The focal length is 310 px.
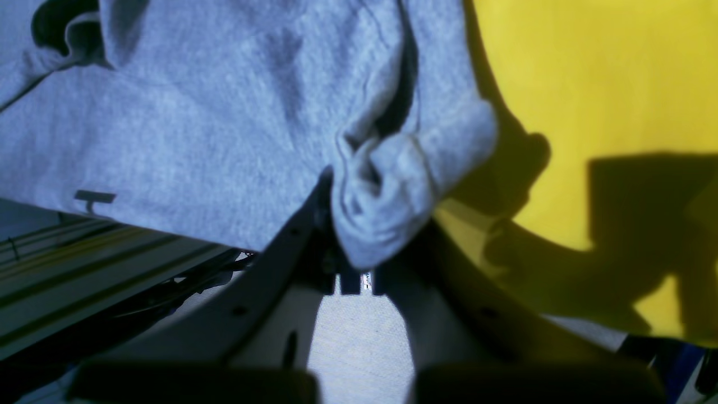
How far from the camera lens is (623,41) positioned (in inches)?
3.94

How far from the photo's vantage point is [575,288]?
0.12 meters

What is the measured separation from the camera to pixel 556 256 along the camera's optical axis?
125 mm

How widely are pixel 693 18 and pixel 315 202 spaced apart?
0.13m

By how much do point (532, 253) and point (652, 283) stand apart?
4.4 cm

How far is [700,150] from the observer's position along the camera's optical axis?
100 mm

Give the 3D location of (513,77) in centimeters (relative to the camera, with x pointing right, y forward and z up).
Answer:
(5.7, 11.4, 4.7)

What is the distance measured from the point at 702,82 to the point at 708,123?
13 mm

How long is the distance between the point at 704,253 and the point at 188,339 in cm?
16.2

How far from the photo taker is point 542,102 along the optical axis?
113mm

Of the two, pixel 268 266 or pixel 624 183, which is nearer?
pixel 268 266

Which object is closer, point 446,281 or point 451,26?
point 446,281

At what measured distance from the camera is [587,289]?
4.82 inches

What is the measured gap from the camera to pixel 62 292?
277 mm

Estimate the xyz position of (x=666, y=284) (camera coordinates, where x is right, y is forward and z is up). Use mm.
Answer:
(116, 115, -31)

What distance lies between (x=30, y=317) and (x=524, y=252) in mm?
384

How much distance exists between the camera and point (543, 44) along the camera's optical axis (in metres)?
0.11

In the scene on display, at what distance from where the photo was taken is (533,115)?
0.12 meters

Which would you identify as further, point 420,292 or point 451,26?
point 451,26

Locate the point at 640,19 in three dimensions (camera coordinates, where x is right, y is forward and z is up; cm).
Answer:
(9.0, 9.7, 5.9)

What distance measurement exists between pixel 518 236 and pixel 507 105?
52 mm
